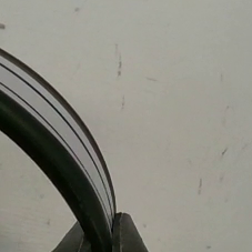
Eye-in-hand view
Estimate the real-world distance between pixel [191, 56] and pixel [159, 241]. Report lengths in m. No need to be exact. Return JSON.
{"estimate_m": 0.19}

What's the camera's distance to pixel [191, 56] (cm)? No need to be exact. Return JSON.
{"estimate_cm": 45}

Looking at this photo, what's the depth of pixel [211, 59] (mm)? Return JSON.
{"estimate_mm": 453}

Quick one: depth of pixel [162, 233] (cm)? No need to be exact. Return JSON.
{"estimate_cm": 37}

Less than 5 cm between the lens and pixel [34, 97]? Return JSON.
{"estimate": false}

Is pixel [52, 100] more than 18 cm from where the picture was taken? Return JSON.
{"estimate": false}

